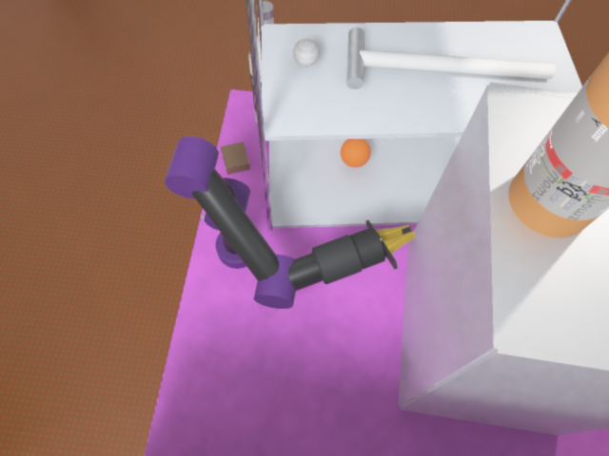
The box at (235, 158) has a depth from the camera of 105.2 cm.
Of pixel (239, 85) and the hammer at (434, 63), the camera is farther from pixel (239, 85).
The ball at (305, 52) appears at a camera distance of 75.9 cm.
Looking through the camera, pixel (507, 285) is about 47.6 cm away.
Pixel (207, 256) is at a depth of 97.5 cm.
The picture puts pixel (247, 9) at a depth of 52.5 cm.
